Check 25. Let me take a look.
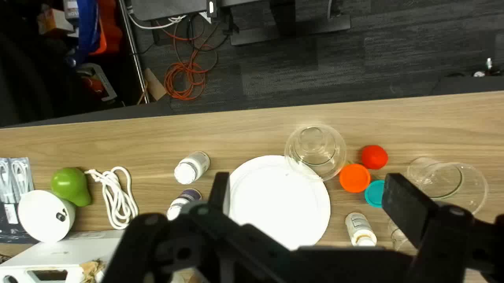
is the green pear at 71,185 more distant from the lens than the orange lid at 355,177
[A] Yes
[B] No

[A] Yes

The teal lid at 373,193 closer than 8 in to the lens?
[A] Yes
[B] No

[B] No

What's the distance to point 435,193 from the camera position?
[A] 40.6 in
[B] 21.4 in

[B] 21.4 in

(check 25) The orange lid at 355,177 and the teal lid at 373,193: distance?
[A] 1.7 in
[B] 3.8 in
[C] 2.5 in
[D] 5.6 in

[A] 1.7 in

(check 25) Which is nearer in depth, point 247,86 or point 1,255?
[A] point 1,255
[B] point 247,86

[A] point 1,255

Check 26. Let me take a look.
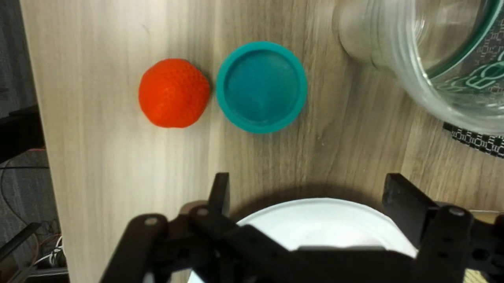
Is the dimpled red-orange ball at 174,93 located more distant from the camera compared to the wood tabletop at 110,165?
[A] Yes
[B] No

[B] No

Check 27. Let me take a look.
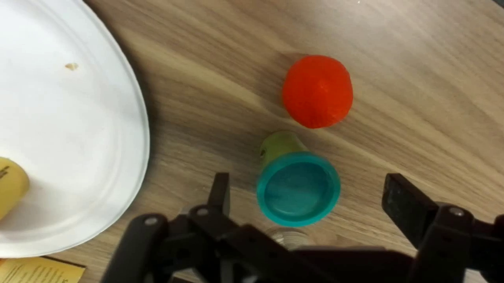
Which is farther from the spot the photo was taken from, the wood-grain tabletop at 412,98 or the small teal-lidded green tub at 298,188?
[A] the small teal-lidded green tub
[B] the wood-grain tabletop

[B] the wood-grain tabletop

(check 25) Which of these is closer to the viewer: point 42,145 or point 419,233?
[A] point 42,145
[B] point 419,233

[B] point 419,233

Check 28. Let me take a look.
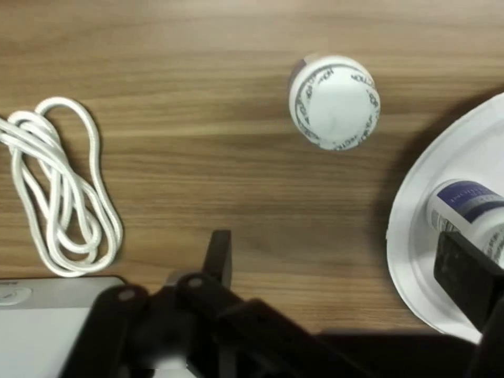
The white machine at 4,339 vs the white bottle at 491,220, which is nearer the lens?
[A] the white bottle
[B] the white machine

[A] the white bottle

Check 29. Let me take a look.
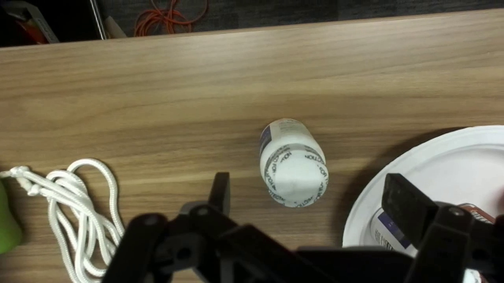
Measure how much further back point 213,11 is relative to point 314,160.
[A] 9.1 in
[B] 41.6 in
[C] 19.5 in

[B] 41.6 in

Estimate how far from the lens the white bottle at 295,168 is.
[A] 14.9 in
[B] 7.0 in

[B] 7.0 in

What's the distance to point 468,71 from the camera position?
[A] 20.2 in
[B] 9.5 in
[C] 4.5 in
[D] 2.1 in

[B] 9.5 in

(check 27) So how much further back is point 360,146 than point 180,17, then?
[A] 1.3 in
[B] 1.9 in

[B] 1.9 in

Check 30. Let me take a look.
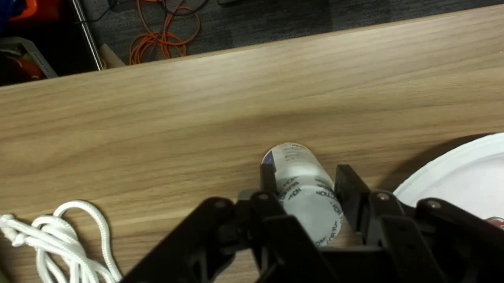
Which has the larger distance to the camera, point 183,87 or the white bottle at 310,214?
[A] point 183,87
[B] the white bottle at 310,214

[A] point 183,87

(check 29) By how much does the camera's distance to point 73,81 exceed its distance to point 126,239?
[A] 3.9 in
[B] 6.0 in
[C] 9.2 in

[B] 6.0 in

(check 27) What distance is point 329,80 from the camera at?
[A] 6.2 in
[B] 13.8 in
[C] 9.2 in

[A] 6.2 in

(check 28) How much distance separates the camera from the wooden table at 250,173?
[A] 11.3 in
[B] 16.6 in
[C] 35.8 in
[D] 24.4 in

[A] 11.3 in

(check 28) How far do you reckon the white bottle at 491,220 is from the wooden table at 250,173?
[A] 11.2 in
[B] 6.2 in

[B] 6.2 in

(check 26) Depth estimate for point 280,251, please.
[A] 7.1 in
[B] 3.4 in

[B] 3.4 in

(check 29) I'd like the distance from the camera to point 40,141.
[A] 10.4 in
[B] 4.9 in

[A] 10.4 in

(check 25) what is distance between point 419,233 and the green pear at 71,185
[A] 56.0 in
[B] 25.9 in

[B] 25.9 in

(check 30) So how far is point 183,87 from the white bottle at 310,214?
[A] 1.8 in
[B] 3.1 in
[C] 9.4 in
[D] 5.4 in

[D] 5.4 in

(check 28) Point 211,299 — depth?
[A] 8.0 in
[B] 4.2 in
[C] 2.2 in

[B] 4.2 in

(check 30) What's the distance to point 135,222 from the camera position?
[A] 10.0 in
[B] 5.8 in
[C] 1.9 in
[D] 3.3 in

[A] 10.0 in

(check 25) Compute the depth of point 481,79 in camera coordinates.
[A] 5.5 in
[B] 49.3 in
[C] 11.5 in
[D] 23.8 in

[B] 49.3 in

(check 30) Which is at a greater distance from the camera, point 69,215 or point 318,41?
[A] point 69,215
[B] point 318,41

[A] point 69,215

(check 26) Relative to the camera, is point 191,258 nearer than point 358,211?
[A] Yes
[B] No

[A] Yes

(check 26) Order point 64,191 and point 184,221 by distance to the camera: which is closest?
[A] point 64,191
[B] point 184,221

[B] point 184,221

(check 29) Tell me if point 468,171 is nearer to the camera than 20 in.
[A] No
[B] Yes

[B] Yes

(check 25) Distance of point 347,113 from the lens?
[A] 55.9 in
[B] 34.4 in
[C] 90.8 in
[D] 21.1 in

[D] 21.1 in

